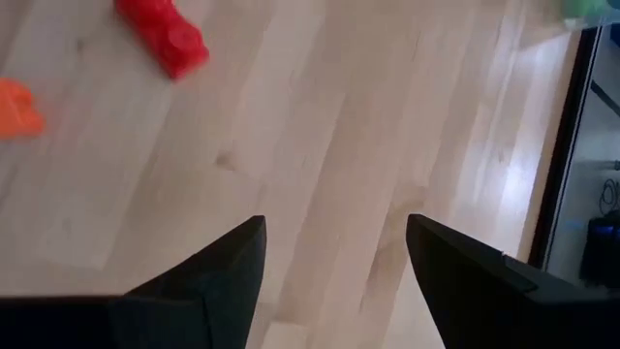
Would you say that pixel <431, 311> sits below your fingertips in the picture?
Yes.
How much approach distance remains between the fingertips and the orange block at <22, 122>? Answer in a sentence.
The orange block at <22, 122> lies ahead of the gripper tips, along the gripper axis, by 8.5 cm.
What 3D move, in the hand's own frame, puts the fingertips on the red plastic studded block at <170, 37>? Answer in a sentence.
Measured from the fingertips in the end effector's frame, the red plastic studded block at <170, 37> lies 10.2 cm to the left, 6.8 cm up and 13.5 cm forward.
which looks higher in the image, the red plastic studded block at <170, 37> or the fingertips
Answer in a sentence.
In the image, the red plastic studded block at <170, 37> appears higher than the fingertips.
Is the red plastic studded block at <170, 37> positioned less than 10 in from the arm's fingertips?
yes
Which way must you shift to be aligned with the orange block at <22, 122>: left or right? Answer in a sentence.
In this image, the orange block at <22, 122> sits on the gripper's left.
